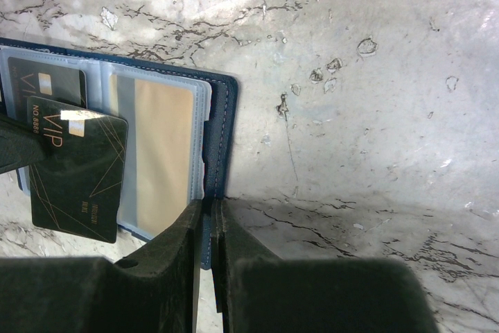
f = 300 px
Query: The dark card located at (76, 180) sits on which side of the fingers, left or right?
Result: left
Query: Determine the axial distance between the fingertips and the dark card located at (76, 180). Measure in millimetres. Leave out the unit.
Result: 26
